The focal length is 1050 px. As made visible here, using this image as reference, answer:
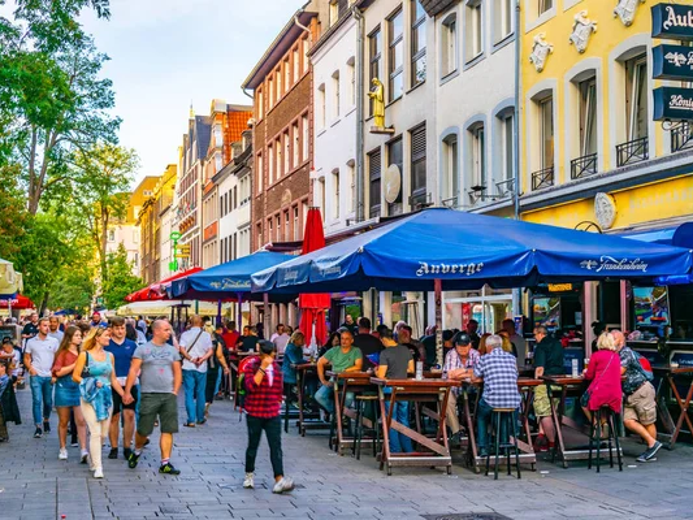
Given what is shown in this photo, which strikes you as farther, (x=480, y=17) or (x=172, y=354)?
(x=480, y=17)

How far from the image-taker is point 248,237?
5175cm

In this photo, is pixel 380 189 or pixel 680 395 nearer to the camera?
pixel 680 395

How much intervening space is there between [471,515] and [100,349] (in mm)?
5194

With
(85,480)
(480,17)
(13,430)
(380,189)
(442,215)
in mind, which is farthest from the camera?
(380,189)

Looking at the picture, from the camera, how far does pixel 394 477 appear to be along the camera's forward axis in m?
11.8

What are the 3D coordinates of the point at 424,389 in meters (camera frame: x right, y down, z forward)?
(0.90, 1.49, 12.09)

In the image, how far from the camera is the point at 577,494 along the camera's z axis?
34.7 ft

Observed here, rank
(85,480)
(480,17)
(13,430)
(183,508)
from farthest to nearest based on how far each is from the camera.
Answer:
(480,17) > (13,430) > (85,480) > (183,508)

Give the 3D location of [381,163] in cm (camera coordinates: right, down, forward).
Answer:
(102, -282, 3054)

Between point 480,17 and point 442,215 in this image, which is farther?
point 480,17

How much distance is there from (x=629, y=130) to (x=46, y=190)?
104 ft

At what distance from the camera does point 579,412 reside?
13394 millimetres

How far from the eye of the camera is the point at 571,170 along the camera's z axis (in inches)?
745

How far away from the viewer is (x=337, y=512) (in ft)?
31.1

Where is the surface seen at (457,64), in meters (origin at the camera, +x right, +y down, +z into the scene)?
(2.63, -4.66, 25.03)

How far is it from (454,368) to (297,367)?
3.99m

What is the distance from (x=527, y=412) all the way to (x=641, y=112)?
654 centimetres

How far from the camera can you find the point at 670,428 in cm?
1440

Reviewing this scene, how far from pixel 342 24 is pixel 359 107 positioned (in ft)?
12.5

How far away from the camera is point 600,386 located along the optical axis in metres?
12.1

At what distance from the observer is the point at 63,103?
19.7 m

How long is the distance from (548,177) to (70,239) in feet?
142
